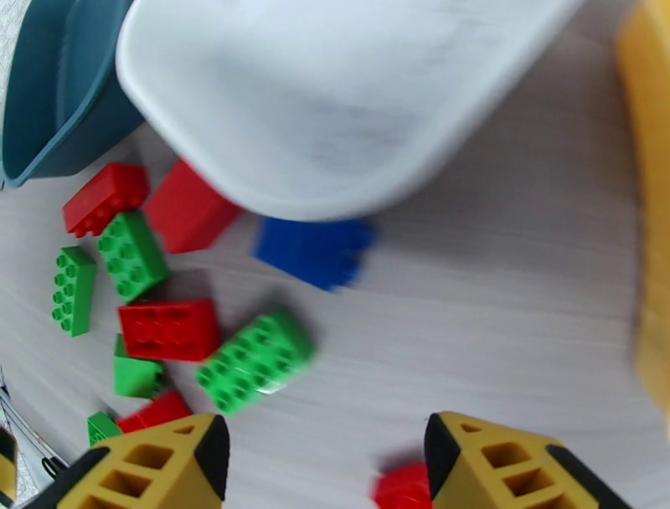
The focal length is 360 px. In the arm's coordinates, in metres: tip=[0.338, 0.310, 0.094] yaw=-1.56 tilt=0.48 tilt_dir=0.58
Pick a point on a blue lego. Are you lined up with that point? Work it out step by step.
Blue lego: at (322, 253)
Where the gripper would land: (382, 347)
Gap right in the picture ≈ -0.019 m
Gap up in the picture ≈ 0.047 m
Picture right, in the arm's axes = (cos(yaw), sin(yaw)) = (cos(-1.56), sin(-1.56)) = (0.011, -1.000)
Picture up, in the arm's axes = (-sin(yaw), cos(yaw)) = (1.000, 0.011)
Move = gap right × picture right + gap up × picture up = -0.019 × (0.011, -1.000) + 0.047 × (1.000, 0.011) = (0.047, 0.020) m
Target = tip + move = (0.338, 0.310) + (0.047, 0.020) = (0.385, 0.330) m
Length of the move = √(0.047² + 0.020²) = 0.051 m
Lined up (within 0.02 m)? 0.051 ≥ 0.02, so no
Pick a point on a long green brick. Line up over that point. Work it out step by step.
Long green brick: at (75, 276)
Where the gripper would land: (382, 347)
Gap right in the picture ≈ -0.208 m
Gap up in the picture ≈ 0.029 m
Picture right, in the arm's axes = (cos(yaw), sin(yaw)) = (cos(-1.56), sin(-1.56)) = (0.011, -1.000)
Picture up, in the arm's axes = (-sin(yaw), cos(yaw)) = (1.000, 0.011)
Move = gap right × picture right + gap up × picture up = -0.208 × (0.011, -1.000) + 0.029 × (1.000, 0.011) = (0.027, 0.208) m
Target = tip + move = (0.338, 0.310) + (0.027, 0.208) = (0.365, 0.518) m
Length of the move = √(0.027² + 0.208²) = 0.210 m
Lined up before the move (within 0.02 m)? 0.210 ≥ 0.02, so no
